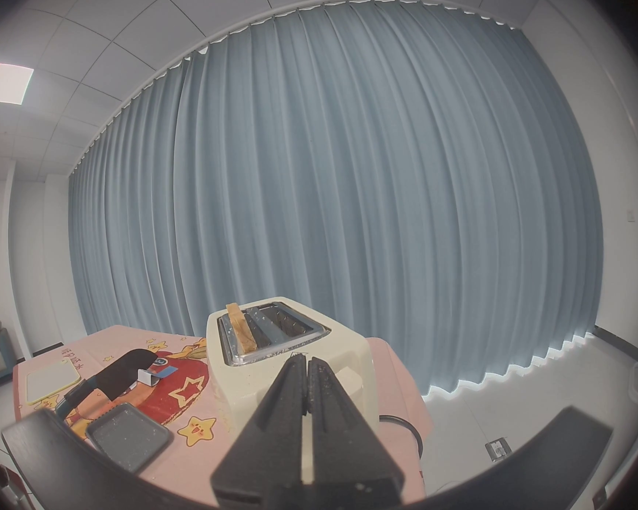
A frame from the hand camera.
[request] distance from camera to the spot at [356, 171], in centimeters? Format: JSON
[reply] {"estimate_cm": 89.3}
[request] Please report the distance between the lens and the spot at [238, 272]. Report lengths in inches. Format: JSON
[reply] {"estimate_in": 39.4}
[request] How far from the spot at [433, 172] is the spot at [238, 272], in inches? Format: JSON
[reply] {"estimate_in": 45.4}
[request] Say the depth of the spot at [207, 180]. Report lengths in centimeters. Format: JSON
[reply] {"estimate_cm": 100.5}
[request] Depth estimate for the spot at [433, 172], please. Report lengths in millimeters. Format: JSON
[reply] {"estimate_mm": 836}
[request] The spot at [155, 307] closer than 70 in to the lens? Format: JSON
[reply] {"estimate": true}
